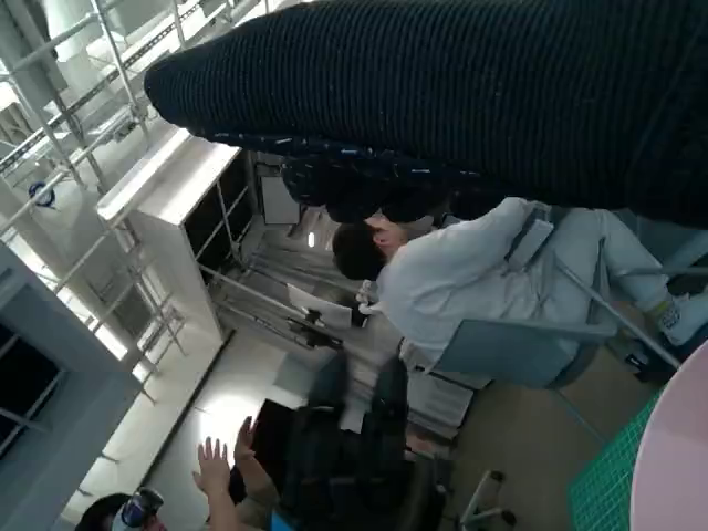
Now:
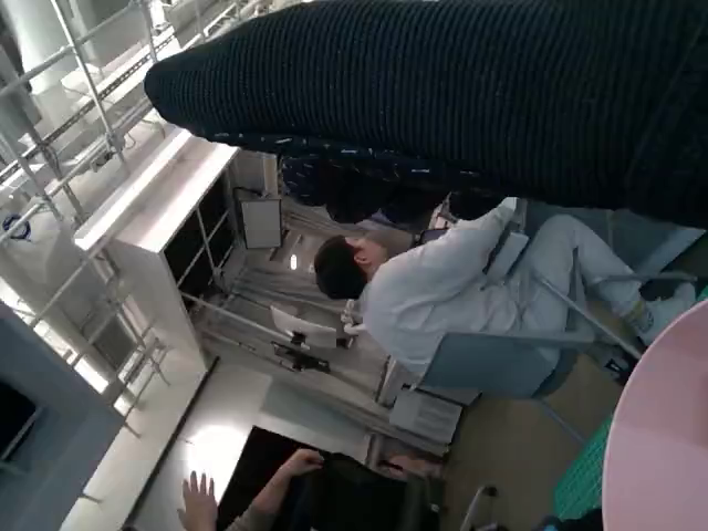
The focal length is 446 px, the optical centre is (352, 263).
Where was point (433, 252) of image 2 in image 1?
[453, 237]
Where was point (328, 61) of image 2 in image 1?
moved
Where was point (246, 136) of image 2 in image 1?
on the gripper
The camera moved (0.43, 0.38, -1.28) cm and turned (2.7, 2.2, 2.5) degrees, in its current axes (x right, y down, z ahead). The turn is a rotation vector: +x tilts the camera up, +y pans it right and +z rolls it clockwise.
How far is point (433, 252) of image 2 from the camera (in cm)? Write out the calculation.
Same point in image 1: (453, 237)
Lens distortion: small
With the camera's turn undone = (453, 237) rotated by (-2.7, -2.2, -2.5) degrees = (434, 254)
Shift in y = 254 - 252 = 2 px, too small to triangulate
Depth ≈ 109.6 cm
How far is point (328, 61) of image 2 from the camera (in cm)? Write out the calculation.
Same point in image 1: it moved, so can't triangulate
Depth ≈ 7.9 cm
